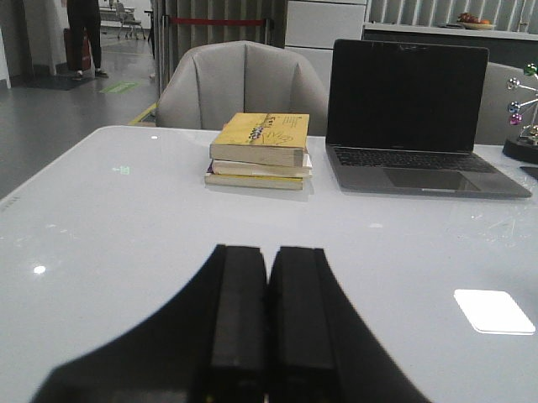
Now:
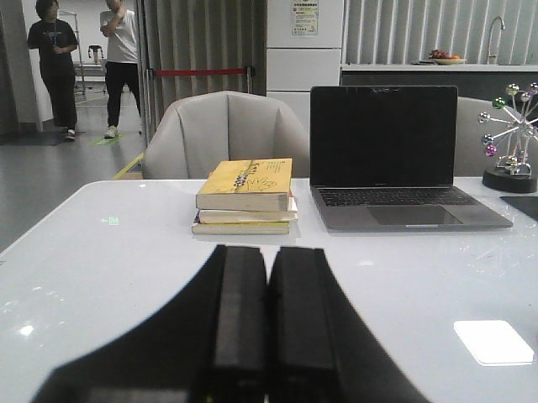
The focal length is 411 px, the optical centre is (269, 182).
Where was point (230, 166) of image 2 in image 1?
[245, 118]
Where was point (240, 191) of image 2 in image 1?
[255, 144]
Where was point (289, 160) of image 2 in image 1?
[306, 116]
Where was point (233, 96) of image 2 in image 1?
[251, 47]
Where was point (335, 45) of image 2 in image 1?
[360, 2]
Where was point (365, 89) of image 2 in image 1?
[391, 45]
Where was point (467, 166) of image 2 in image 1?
[489, 134]
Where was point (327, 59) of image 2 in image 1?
[350, 15]
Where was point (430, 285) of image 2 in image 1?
[442, 249]
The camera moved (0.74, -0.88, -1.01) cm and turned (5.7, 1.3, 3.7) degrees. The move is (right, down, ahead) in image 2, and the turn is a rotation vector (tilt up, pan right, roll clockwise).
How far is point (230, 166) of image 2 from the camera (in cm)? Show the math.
In image 1: (245, 118)
Lens distortion: small
With the camera's turn undone = (245, 118) rotated by (-5.7, -1.3, -3.7) degrees = (233, 161)
Shift in y = 161 - 166 = -5 px, too small to triangulate
Depth by eye ≈ 79.0 cm
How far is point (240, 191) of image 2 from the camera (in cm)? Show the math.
In image 1: (255, 144)
Lens distortion: small
With the camera's turn undone = (255, 144) rotated by (-5.7, -1.3, -3.7) degrees = (245, 186)
Shift in x = 245 - 240 = 5 px, too small to triangulate
Depth by eye ≈ 64.1 cm
